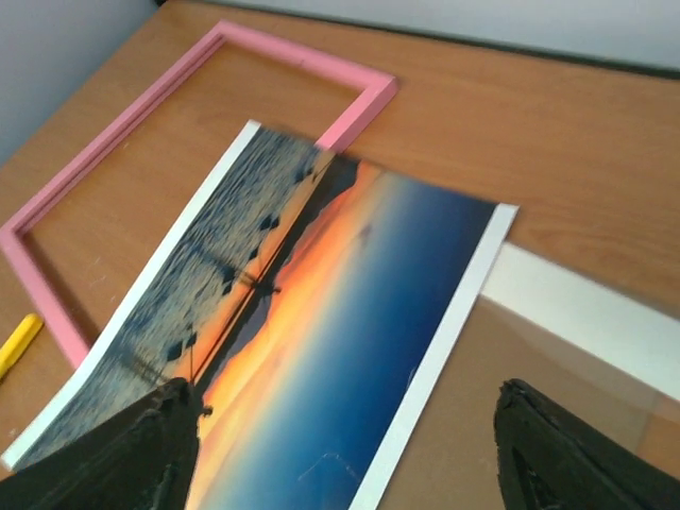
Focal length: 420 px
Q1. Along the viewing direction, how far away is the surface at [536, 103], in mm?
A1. 398 millimeters

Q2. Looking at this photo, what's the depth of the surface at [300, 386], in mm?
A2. 336 millimeters

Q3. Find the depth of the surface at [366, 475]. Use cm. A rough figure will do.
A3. 29 centimeters

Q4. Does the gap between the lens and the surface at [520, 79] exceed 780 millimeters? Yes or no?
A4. no

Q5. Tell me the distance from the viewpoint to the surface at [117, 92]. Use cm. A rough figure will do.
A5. 65 centimeters

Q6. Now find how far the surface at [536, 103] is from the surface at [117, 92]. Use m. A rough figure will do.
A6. 0.61 meters

